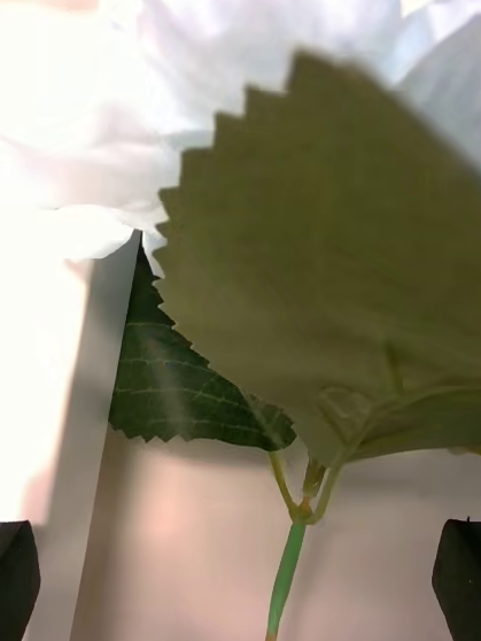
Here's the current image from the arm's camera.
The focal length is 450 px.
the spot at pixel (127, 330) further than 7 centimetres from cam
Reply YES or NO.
YES

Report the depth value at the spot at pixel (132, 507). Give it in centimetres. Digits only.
14.6

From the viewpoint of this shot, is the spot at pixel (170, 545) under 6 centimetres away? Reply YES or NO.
NO

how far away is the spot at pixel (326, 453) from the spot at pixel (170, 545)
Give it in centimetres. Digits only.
7.5

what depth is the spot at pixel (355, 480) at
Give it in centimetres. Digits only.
14.2

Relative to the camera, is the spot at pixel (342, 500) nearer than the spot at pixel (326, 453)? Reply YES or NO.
NO

